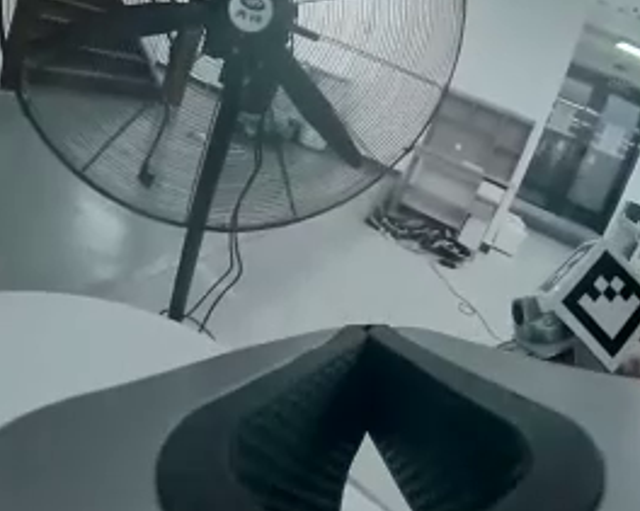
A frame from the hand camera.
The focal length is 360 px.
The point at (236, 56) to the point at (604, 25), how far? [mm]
3839 mm
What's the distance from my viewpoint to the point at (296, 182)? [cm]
68.8 cm
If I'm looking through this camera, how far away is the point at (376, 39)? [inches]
21.1 in
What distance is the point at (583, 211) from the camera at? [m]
3.331 m
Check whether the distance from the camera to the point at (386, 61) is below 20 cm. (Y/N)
N
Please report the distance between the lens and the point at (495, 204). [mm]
2799 mm
